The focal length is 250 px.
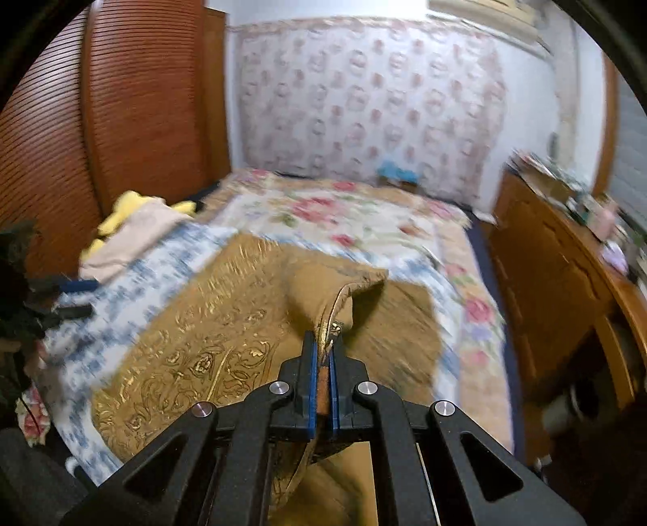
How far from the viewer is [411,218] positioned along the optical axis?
1.12 m

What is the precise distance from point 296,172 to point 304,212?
3.663 feet

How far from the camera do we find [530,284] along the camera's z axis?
3.568 feet

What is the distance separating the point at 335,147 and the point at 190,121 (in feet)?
3.91

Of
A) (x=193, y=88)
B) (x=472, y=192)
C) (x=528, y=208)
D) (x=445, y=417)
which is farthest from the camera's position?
(x=472, y=192)

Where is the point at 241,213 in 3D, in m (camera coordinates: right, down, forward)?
(-0.381, -0.302, 1.111)

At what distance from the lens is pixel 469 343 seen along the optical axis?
22.60 inches

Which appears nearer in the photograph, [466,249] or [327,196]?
[466,249]

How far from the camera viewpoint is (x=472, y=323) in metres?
0.63

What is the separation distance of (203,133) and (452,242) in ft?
4.47

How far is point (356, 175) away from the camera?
1.93 metres

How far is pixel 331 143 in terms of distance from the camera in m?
1.82

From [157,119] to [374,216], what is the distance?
3.638ft

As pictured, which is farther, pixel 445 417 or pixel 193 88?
pixel 193 88

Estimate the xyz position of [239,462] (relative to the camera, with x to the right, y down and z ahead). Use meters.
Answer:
(-0.021, 0.046, 0.048)

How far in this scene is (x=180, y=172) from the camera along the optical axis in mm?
1025

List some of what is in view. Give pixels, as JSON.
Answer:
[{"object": "gold cloth", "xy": [194, 356]}]

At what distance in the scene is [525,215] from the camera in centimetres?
119.3
